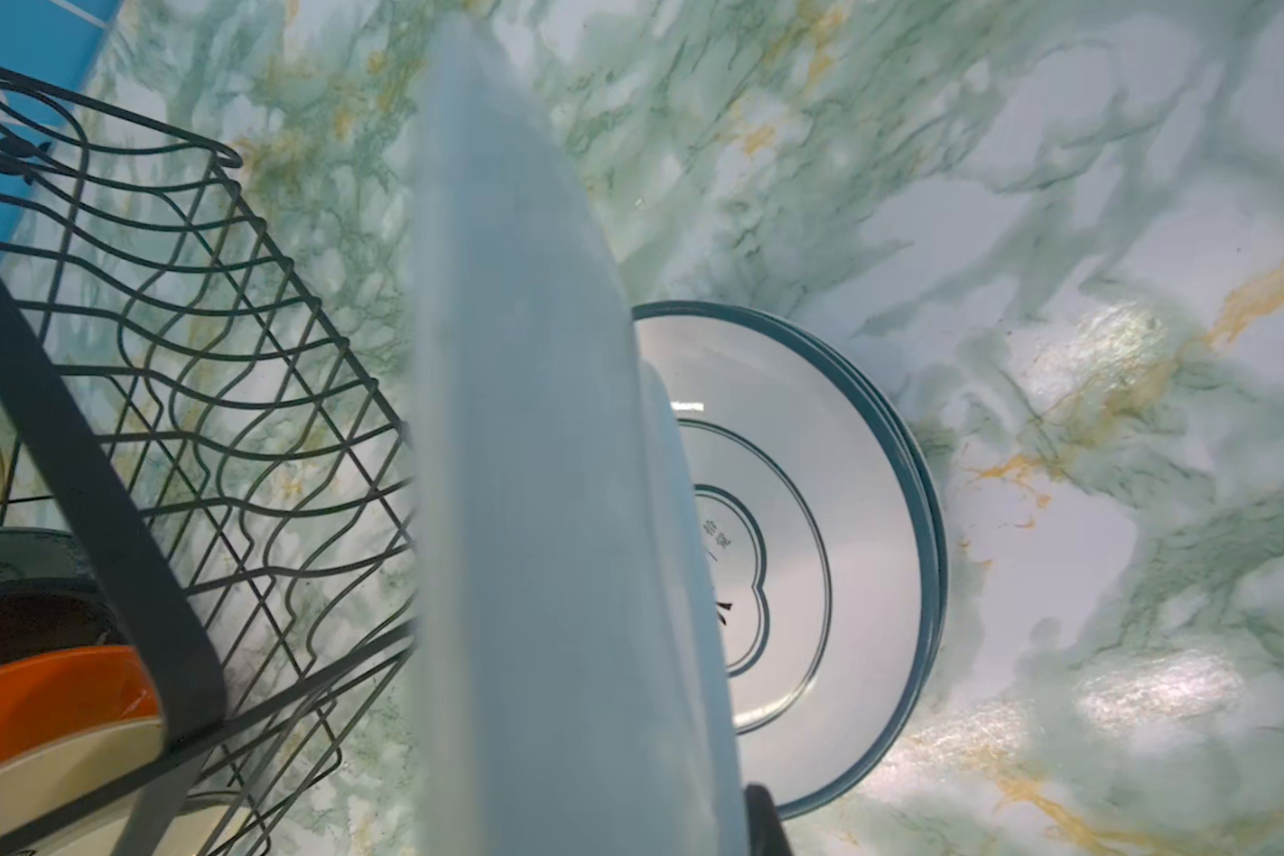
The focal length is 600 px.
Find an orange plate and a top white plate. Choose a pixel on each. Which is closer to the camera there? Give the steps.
Orange plate: pixel (58, 693), depth: about 38.4 cm
Top white plate: pixel (804, 460), depth: about 19.8 cm
Comparison: 19.8 < 38.4
Closer: top white plate
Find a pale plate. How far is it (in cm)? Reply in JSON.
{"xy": [40, 780], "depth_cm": 35.7}
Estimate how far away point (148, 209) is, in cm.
39.6
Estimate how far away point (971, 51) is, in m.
0.191
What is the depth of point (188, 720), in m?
0.154
